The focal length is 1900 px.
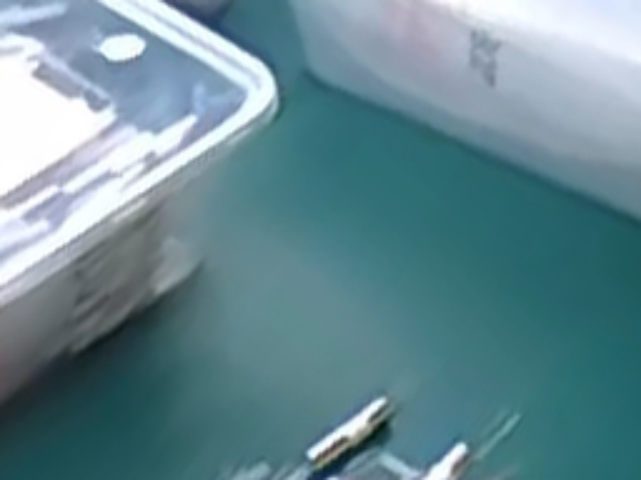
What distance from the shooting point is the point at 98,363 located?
554mm

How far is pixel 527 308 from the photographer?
1.903ft

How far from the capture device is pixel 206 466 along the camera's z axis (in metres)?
0.56

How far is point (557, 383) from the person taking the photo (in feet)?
1.90

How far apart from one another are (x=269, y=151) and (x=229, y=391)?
0.07m

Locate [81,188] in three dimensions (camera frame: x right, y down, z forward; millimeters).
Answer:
(-61, -13, 489)

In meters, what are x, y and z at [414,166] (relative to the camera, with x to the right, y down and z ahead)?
(0.028, -0.022, 0.578)

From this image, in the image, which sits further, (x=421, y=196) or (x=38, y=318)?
(x=421, y=196)

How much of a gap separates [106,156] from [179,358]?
0.269 feet

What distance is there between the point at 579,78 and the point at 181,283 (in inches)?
5.05

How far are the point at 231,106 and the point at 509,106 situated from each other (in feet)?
0.34

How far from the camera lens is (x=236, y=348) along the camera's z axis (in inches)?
21.92

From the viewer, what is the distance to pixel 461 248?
58.0 centimetres

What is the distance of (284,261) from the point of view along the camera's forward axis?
55.7 centimetres

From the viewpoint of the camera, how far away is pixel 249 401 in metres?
0.56

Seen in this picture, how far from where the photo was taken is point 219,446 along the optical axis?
55.7cm

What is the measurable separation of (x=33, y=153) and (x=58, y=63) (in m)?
0.04

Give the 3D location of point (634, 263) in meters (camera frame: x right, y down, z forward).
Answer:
(0.095, 0.007, 0.574)

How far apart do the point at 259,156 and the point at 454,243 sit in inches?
2.66

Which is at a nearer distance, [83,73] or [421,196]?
[83,73]
